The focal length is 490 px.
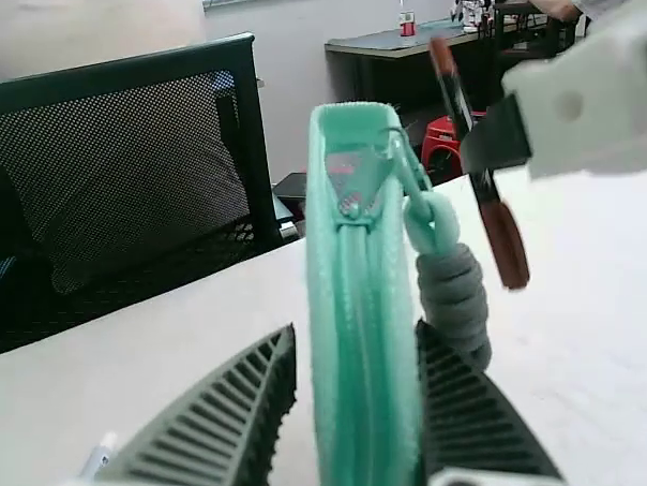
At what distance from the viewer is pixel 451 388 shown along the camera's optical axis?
0.103m

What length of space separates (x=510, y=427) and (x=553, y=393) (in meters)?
0.302

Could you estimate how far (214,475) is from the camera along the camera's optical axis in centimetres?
8.4

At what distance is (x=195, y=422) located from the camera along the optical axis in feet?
0.310

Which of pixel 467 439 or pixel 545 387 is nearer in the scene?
pixel 467 439

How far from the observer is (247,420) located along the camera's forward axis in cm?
9.7

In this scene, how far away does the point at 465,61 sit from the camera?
240.6cm

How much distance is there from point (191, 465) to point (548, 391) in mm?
336

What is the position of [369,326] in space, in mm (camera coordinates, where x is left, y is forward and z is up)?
(-10, 104, -18)

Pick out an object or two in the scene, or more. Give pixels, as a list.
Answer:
- pouch [351, 307]

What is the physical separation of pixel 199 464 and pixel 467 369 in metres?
0.059

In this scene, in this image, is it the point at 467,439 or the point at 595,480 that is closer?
the point at 467,439

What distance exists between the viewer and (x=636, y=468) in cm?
29.9

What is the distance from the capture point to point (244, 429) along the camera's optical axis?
95 millimetres

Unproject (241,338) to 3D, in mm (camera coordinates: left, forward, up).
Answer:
(69, 410, -80)

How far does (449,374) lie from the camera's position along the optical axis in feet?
0.351
